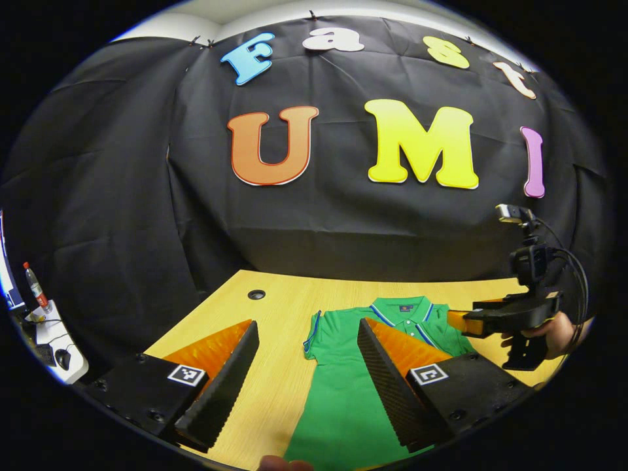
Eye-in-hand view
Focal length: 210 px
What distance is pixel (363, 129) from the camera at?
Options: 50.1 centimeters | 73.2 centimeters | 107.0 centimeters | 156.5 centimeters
50.1 centimeters

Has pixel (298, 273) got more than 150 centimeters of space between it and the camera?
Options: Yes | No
No

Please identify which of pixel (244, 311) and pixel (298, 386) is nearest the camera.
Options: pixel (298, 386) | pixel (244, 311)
pixel (298, 386)

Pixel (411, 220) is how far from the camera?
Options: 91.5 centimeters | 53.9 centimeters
53.9 centimeters

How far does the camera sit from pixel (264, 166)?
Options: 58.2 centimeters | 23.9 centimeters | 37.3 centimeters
58.2 centimeters

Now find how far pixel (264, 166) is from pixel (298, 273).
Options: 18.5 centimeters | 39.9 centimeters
39.9 centimeters

